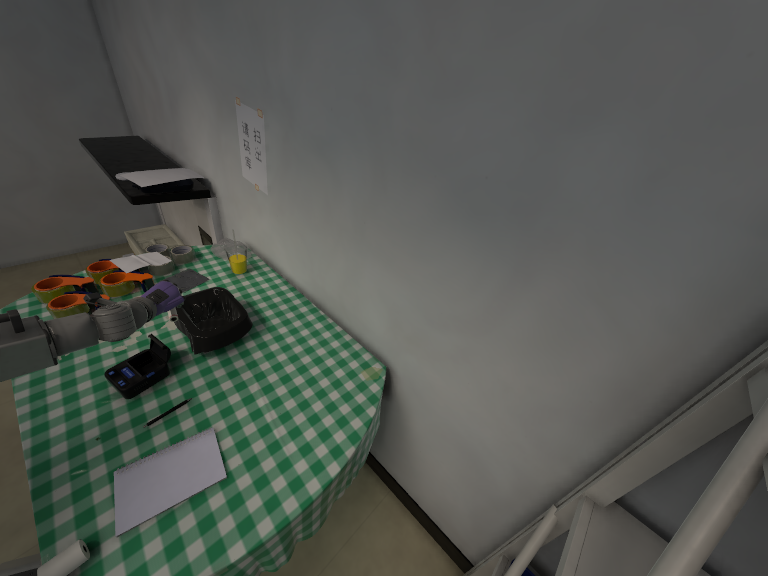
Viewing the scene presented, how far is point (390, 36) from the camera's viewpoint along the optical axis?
0.634m

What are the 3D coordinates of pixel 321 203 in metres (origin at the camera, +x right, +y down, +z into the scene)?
(-0.211, -0.285, 1.007)

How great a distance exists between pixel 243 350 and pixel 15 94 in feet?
8.168

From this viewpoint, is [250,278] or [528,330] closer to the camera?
[528,330]

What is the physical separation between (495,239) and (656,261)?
0.853ft

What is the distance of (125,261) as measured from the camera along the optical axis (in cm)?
122.7

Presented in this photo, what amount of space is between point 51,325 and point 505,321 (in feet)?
3.009

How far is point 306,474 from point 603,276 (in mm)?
795

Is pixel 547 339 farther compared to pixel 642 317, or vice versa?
pixel 547 339

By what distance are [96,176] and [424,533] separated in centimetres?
328.5

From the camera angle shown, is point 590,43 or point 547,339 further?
point 547,339

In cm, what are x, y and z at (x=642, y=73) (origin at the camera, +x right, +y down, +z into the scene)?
(35.3, -29.3, 40.8)

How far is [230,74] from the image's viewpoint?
110.9 centimetres

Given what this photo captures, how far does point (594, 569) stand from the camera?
540 mm

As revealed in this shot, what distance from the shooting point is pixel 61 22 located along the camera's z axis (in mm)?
1878

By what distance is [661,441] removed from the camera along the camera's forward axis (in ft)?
1.652

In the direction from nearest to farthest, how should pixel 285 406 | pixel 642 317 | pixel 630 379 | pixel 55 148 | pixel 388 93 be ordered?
pixel 642 317
pixel 630 379
pixel 388 93
pixel 285 406
pixel 55 148

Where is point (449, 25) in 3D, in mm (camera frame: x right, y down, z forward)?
(120, -483, 549)

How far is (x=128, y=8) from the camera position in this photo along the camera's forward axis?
5.071 ft

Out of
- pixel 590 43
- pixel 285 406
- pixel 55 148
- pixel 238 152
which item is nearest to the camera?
pixel 590 43

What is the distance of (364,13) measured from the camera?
656mm

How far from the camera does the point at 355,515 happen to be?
4.338ft

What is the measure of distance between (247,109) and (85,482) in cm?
120.0
